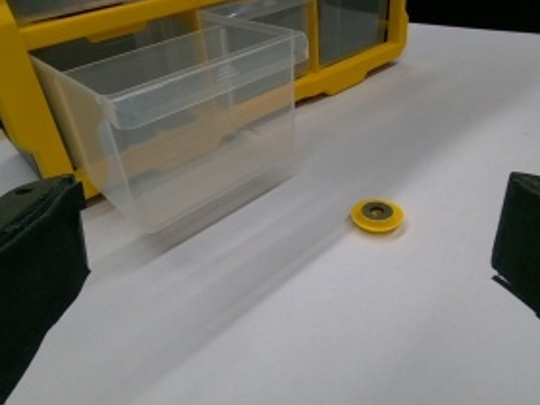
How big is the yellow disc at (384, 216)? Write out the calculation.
Actual size ≈ 3.0 cm
Edge pixels: (351, 216), (404, 216)
Size in the image = 404 − 351 = 53 px
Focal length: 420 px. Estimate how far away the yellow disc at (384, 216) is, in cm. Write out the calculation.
Depth = focal length × actual size ÷ size in the image = 420 × 3.0 ÷ 53 = 23.8 cm
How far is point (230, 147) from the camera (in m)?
0.237
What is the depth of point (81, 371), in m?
0.179
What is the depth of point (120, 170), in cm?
20.1
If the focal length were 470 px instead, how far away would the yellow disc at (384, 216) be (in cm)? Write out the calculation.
Depth = focal length × actual size ÷ size in the image = 470 × 3.0 ÷ 53 = 26.6 cm
